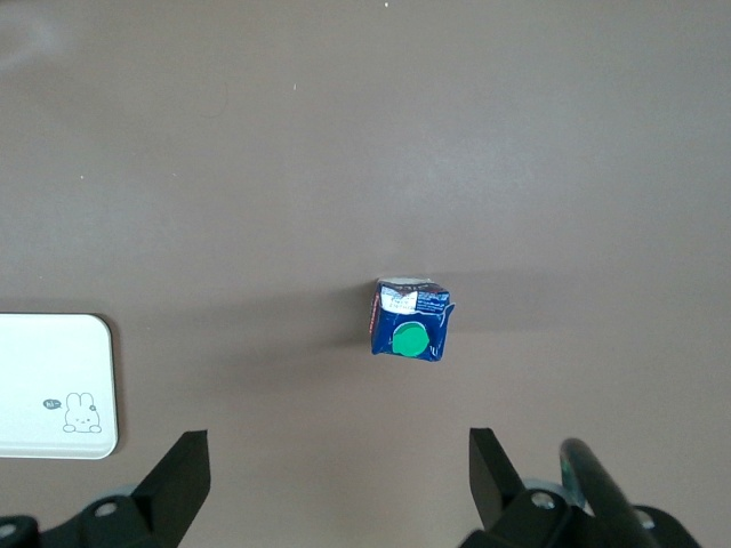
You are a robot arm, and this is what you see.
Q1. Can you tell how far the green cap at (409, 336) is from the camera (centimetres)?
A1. 40.7

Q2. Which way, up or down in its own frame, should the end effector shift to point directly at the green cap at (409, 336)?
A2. down

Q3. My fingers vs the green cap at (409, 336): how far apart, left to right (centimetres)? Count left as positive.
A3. -5.1

